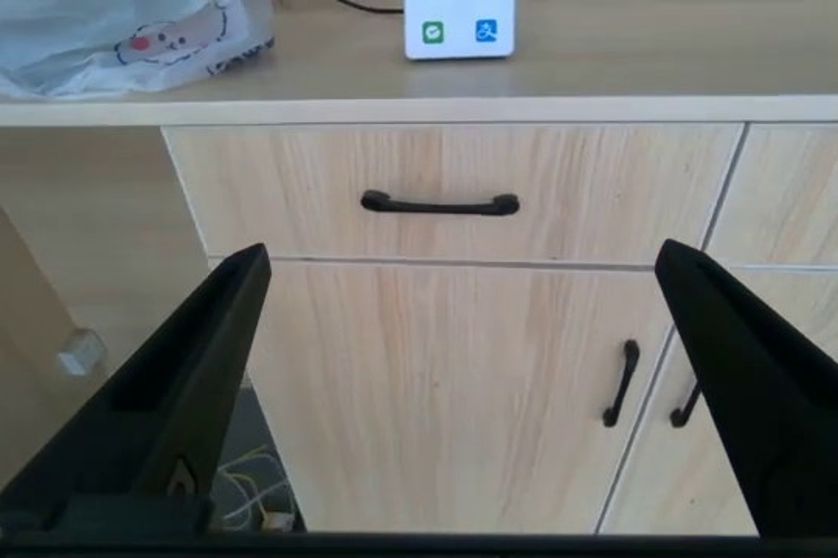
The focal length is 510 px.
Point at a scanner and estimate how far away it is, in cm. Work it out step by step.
Pixel: (460, 36)
Edges: (404, 30), (515, 30)
Size in the image = 515 - 404 = 111 px
Physical size ~ 8.9 cm
Depth = focal length * physical size / size in the image = 510 * 8.9 / 111 = 40.9 cm
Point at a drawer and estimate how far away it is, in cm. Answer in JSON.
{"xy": [439, 202], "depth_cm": 39.8}
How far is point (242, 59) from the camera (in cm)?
43.3
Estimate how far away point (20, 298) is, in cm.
110.1
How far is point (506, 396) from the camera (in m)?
0.534
